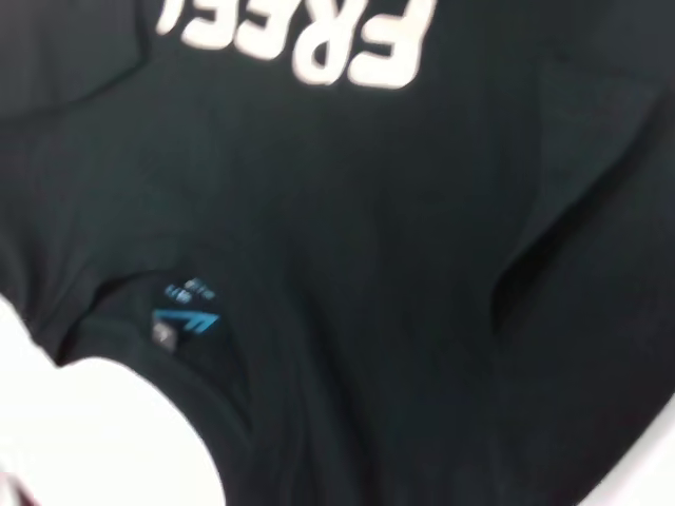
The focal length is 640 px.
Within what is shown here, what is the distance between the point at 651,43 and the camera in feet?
0.803

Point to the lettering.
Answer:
(315, 37)

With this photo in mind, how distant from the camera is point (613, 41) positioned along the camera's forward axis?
25.2 centimetres

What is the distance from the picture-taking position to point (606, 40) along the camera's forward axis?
25.4 cm

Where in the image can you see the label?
[185,320]
